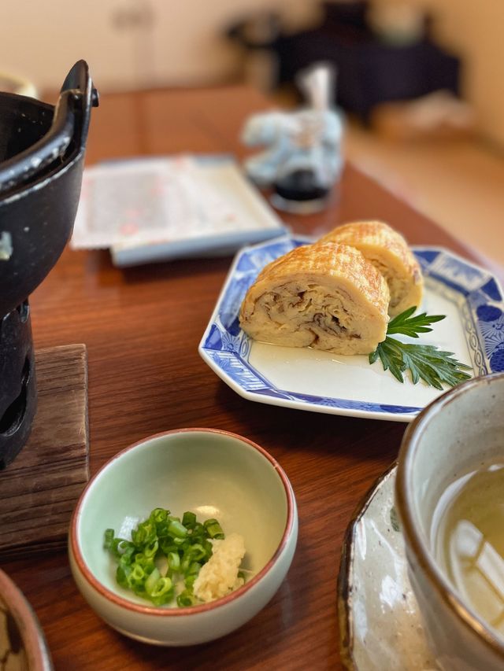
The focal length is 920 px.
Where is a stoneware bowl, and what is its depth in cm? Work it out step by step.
Location: (179, 490)
Endpoints: (79, 588), (283, 473)
Apparent size = √((283 - 79)² + (588 - 473)²) = 234 px
True size ≈ 9.5 cm
Depth = focal length · true size / apparent size = 920 · 9.5 / 234 = 37.4 cm
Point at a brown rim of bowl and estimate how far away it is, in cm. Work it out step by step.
Location: (187, 608)
Endpoints: (85, 576), (291, 488)
Apparent size = √((291 - 85)² + (576 - 488)²) = 224 px
True size ≈ 8.0 cm
Depth = focal length · true size / apparent size = 920 · 8.0 / 224 = 32.9 cm
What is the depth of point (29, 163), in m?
0.326
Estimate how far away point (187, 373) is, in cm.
47.1
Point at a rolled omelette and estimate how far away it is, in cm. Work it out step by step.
Location: (318, 300)
Endpoints: (242, 302), (389, 299)
Apparent size = √((389 - 242)² + (302 - 299)²) = 147 px
True size ≈ 7.3 cm
Depth = focal length · true size / apparent size = 920 · 7.3 / 147 = 45.7 cm
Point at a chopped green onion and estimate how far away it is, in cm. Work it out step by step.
Location: (161, 549)
Endpoints: (116, 576), (223, 532)
Apparent size = √((223 - 116)² + (576 - 532)²) = 116 px
True size ≈ 4.5 cm
Depth = focal length · true size / apparent size = 920 · 4.5 / 116 = 35.7 cm
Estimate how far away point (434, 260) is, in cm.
54.6
